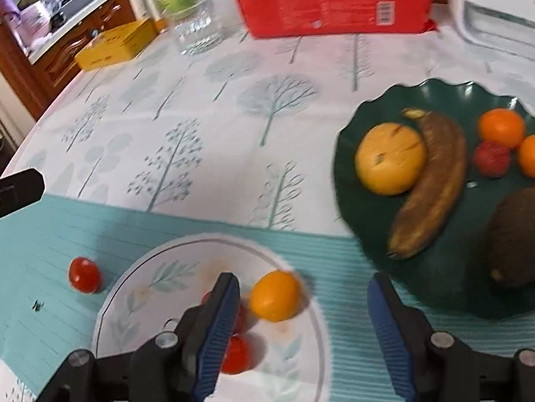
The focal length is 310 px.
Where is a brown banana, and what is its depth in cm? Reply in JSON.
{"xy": [434, 187], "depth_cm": 20.5}
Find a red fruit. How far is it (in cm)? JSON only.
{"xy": [491, 159], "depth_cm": 22.2}
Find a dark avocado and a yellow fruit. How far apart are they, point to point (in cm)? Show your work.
Dark avocado: at (526, 238), depth: about 15.6 cm
Yellow fruit: at (389, 164), depth: about 21.4 cm
Offset across the image: about 9.2 cm
Depth offset = 21.4 - 15.6 = 5.8 cm
Distance = sqrt(offset across the image^2 + depth offset^2) = sqrt(9.2^2 + 5.8^2) = 10.9 cm
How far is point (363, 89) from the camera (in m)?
0.335
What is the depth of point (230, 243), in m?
0.248
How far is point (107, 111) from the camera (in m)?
0.406
